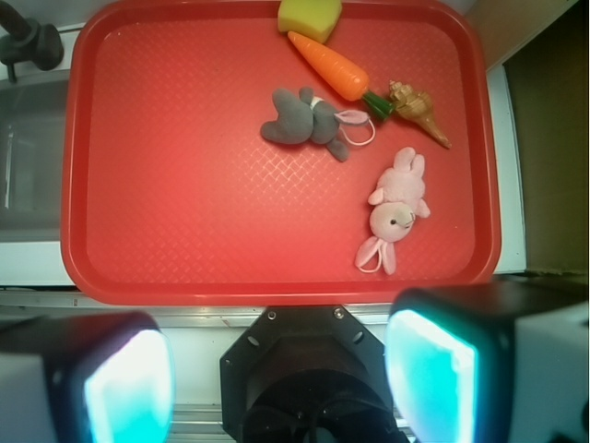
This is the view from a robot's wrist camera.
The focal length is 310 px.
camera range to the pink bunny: 252 mm
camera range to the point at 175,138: 289 mm
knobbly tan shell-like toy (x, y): 419,111
